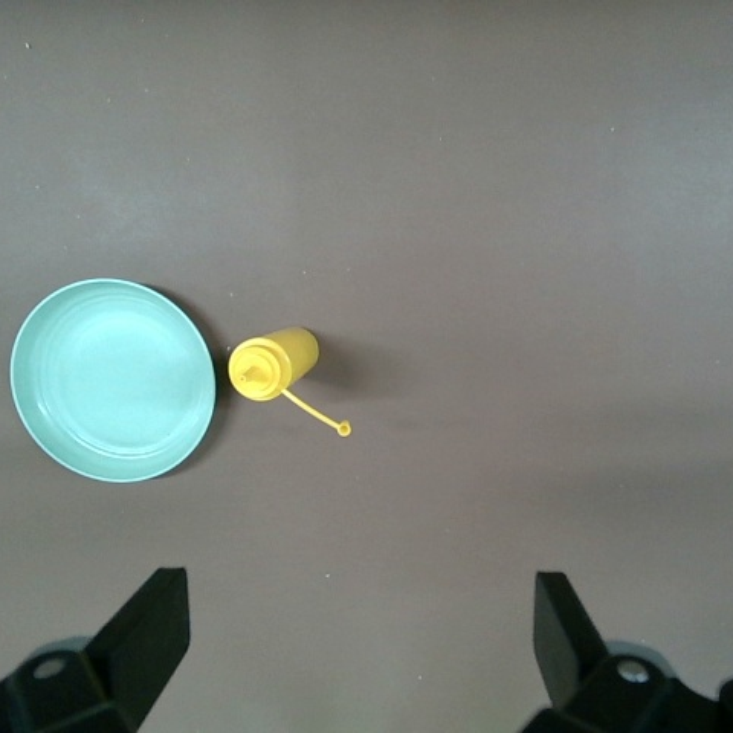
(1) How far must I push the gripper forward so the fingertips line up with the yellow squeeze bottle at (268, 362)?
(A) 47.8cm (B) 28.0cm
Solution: (B)
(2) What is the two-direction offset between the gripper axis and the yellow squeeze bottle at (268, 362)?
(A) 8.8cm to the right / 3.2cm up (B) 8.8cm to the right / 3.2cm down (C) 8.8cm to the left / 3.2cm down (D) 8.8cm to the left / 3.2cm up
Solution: (D)
